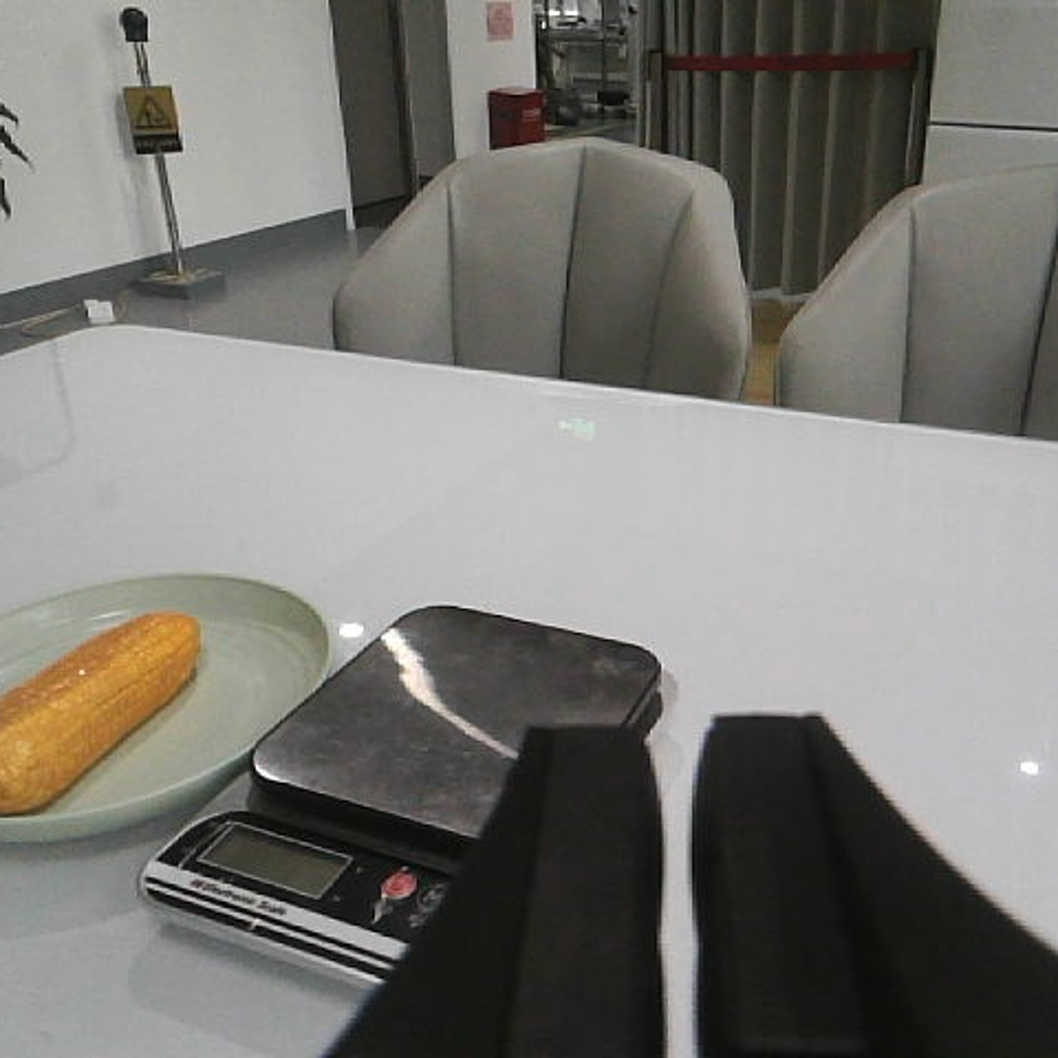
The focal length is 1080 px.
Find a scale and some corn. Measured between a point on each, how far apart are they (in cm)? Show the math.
Scale: pixel (320, 860), depth ≈ 40.8 cm
Corn: pixel (31, 743), depth ≈ 44.6 cm
Gap across the image ≈ 13.4 cm
Depth gap = 44.6 - 40.8 = 3.8 cm
Distance = √(gap across the image² + depth gap²) = √(13.4² + 3.8²) = 13.9 cm
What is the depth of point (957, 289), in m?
1.112
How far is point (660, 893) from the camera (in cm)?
8.9
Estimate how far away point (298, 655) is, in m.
0.554
